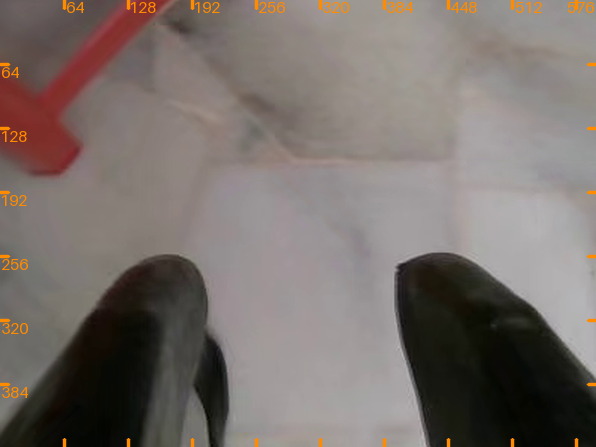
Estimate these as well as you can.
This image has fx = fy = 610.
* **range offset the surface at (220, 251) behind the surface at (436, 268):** 560 mm.
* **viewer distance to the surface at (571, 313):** 694 mm.
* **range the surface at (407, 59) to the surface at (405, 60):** 2 mm.
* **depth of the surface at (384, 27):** 674 mm.
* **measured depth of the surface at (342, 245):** 667 mm.
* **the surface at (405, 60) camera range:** 676 mm.
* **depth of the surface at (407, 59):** 676 mm.
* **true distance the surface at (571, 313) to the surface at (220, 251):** 405 mm.
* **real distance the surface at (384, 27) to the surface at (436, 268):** 626 mm.
